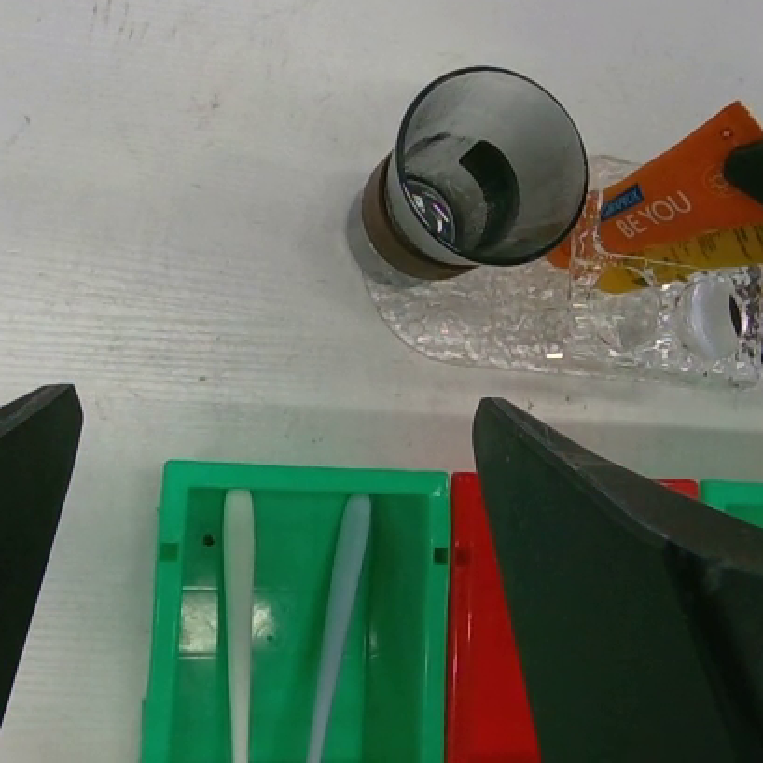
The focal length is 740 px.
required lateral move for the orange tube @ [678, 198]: right
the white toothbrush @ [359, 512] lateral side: right
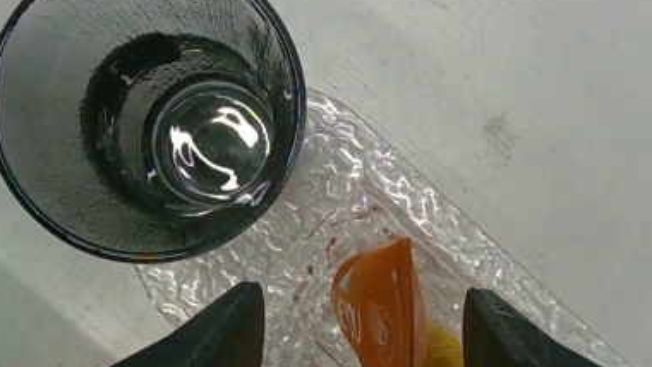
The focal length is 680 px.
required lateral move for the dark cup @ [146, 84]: left
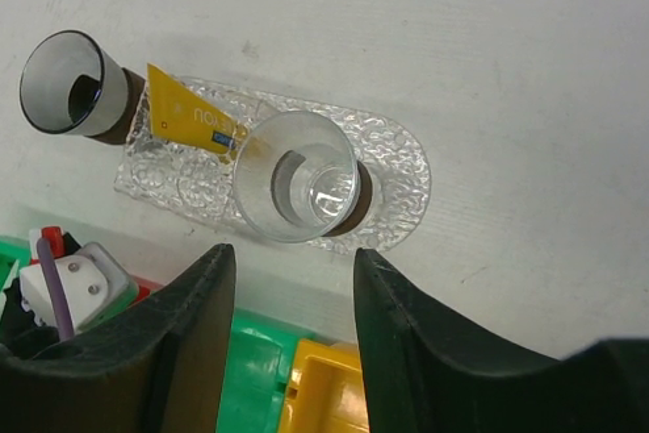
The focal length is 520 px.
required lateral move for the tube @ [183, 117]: left
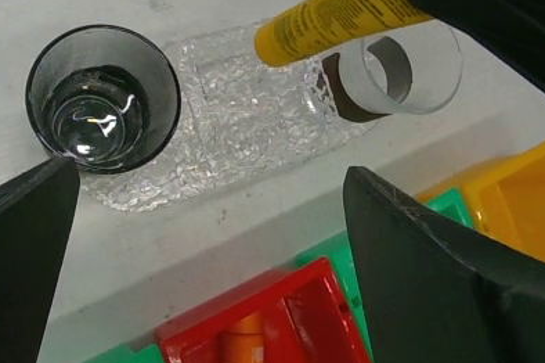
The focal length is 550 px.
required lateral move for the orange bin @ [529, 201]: right
